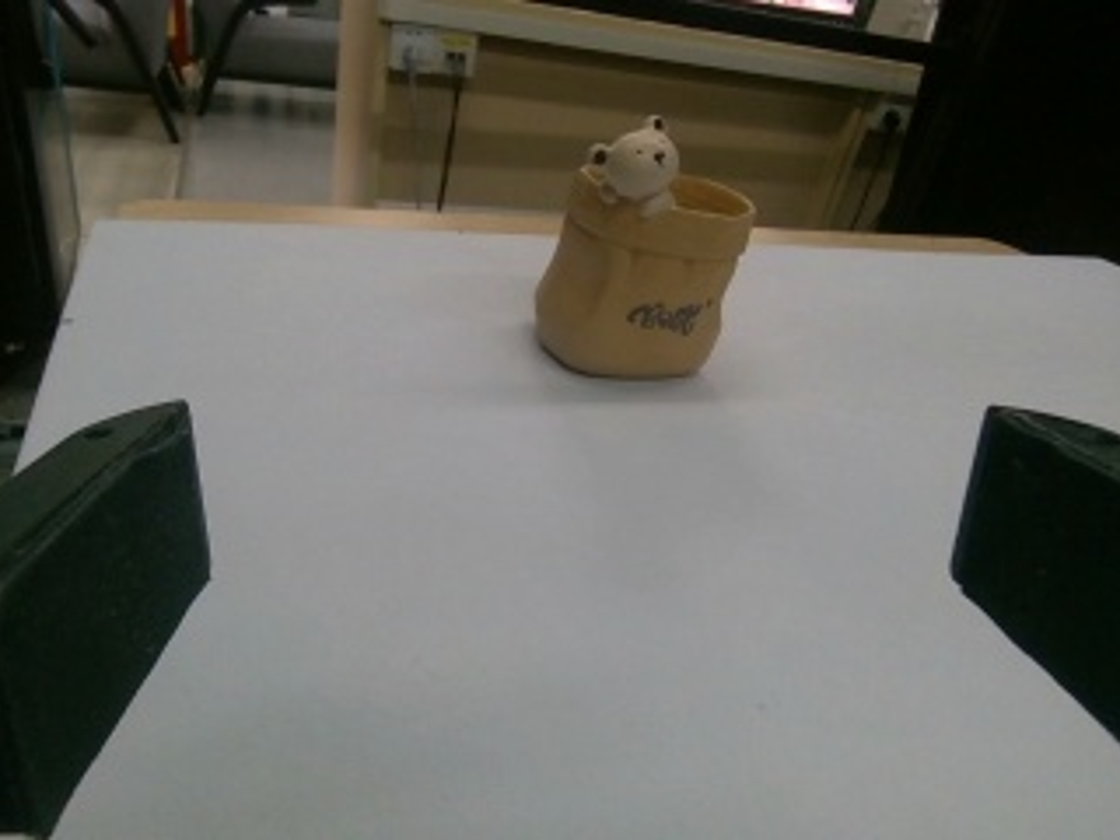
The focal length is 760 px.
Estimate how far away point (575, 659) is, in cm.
20.3
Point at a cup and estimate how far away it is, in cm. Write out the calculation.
Position in the image: (642, 278)
Endpoints: (607, 374), (678, 162)
Size in pixels = sqrt((678 - 607)**2 + (374 - 162)**2) = 224 px
Real size ~ 9.1 cm
Depth = focal length * real size / size in pixels = 760 * 9.1 / 224 = 30.9 cm
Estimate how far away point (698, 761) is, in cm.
18.2
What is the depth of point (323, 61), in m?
3.72
